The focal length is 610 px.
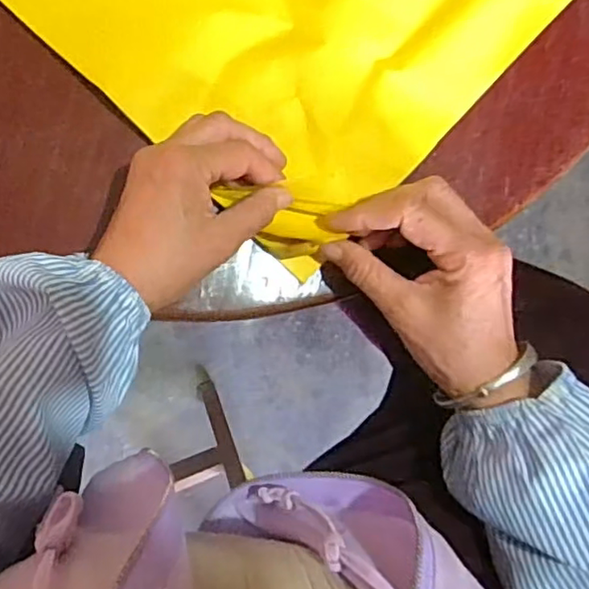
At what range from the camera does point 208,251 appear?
0.333 m

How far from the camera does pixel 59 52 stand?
0.361 m

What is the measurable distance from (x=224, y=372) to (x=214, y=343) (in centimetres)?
4.7

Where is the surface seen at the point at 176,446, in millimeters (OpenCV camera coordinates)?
(-174, 211, 847)

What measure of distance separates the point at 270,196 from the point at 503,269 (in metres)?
0.135

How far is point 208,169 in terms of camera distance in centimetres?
33.1

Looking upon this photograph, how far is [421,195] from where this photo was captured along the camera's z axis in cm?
37.8

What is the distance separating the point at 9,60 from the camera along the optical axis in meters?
0.358

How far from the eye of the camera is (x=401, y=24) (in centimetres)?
41.2

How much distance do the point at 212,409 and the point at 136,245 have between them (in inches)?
22.24

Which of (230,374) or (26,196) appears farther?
(230,374)

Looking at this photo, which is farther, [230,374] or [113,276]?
[230,374]

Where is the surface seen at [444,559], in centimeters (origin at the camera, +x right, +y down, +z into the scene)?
(5.7, 10.8, 27.3)

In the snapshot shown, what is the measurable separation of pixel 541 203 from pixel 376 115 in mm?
693

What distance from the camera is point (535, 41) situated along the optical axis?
44.8 cm

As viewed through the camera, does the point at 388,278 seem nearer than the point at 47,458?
No

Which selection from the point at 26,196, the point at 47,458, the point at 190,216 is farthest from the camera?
the point at 26,196

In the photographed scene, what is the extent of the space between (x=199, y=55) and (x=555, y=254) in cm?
80.3

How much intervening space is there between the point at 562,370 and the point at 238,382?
0.592m

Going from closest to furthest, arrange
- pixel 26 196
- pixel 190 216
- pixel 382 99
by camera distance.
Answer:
pixel 190 216 < pixel 26 196 < pixel 382 99

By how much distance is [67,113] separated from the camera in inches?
14.47

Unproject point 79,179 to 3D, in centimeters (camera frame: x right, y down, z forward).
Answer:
(-14.2, -7.6, 37.2)

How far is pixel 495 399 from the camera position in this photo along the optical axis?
1.232ft
